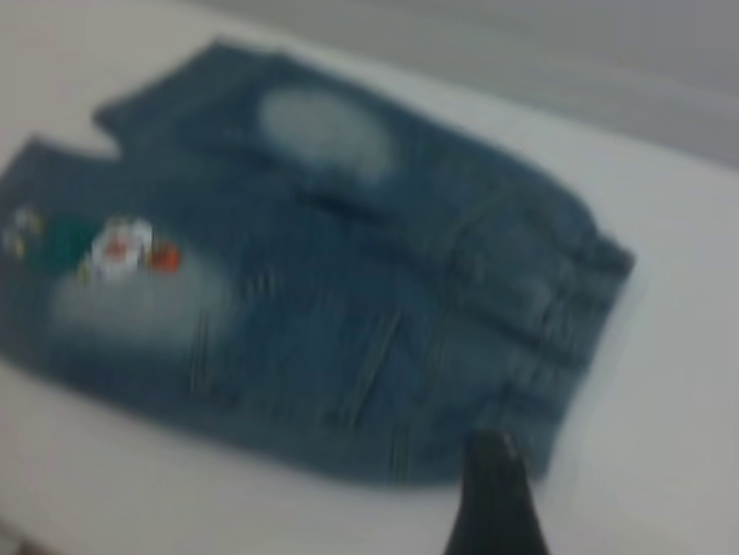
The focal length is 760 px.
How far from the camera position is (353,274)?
0.56 m

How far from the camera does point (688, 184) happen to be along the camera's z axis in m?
0.72

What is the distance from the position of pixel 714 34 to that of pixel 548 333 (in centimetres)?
39.2

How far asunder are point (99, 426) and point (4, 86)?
439mm

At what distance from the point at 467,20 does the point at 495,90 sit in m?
0.09

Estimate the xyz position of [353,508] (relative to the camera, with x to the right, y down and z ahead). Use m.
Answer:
(-0.010, 0.145, 0.481)

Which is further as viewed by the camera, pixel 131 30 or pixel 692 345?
pixel 131 30

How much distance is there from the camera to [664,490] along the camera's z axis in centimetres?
50.3

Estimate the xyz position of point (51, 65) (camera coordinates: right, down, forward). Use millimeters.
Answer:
(-332, -222, 804)

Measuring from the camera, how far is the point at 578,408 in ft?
1.78

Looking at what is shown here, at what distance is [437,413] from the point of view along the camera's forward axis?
513 millimetres

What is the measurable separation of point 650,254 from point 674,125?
21.6 centimetres

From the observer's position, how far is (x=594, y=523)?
48.5 cm

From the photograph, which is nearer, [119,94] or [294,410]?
[294,410]

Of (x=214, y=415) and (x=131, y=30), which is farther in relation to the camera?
(x=131, y=30)

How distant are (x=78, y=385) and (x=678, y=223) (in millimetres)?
516

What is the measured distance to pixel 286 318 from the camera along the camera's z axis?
1.826 ft

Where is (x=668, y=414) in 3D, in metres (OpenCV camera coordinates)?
(0.212, 0.097, 0.543)

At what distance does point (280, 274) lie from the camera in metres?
0.59

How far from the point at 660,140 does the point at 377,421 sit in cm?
47.9

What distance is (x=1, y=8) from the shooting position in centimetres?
88.2
